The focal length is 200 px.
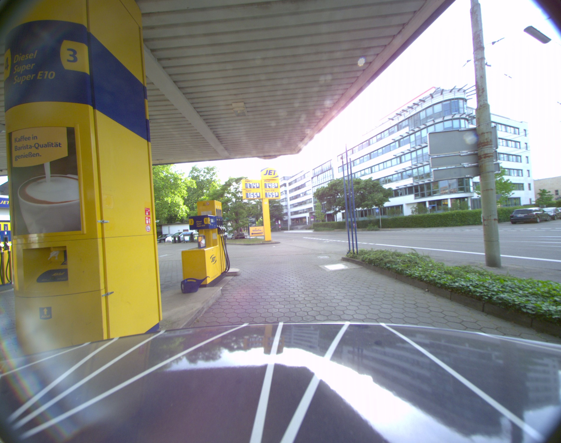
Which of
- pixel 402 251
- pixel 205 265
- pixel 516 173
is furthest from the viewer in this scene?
pixel 516 173

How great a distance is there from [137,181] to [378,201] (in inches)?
1207

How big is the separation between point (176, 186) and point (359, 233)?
112ft

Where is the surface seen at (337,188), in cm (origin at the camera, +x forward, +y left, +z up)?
(3239, -928, 575)

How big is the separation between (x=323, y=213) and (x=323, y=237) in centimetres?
2971

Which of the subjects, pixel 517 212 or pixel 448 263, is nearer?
pixel 448 263

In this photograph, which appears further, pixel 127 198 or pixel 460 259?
pixel 460 259

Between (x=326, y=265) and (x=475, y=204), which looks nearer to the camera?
(x=326, y=265)

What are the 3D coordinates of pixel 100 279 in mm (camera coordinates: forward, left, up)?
(1967, 1809, -559)

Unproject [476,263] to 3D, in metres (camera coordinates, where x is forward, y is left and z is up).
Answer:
(7.56, -7.47, -1.53)

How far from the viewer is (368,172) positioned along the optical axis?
147 ft

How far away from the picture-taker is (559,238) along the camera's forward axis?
11398 millimetres

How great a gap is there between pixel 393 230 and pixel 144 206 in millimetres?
29968

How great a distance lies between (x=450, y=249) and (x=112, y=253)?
45.7 ft

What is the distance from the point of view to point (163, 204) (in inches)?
1332

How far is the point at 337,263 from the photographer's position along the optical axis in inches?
335

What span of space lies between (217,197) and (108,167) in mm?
25075

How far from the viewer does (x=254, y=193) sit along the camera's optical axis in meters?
20.5

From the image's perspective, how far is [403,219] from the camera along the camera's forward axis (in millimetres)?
28892

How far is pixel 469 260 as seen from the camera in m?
8.04

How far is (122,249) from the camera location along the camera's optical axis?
7.38ft

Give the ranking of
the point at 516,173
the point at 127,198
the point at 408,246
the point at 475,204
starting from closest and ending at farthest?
the point at 127,198, the point at 408,246, the point at 475,204, the point at 516,173

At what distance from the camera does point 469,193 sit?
30488mm
